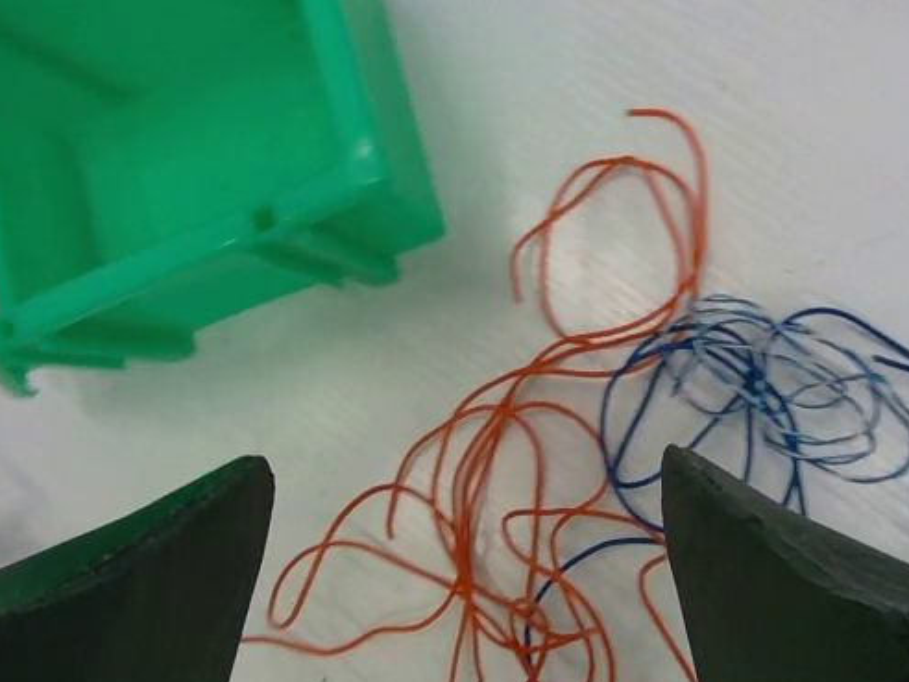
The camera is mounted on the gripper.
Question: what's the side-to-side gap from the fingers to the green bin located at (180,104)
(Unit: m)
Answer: Left: 0.115 metres

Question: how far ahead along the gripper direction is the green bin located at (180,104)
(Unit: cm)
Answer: Roughly 18.4 centimetres

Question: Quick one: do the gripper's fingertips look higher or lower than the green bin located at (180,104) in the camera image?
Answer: Lower

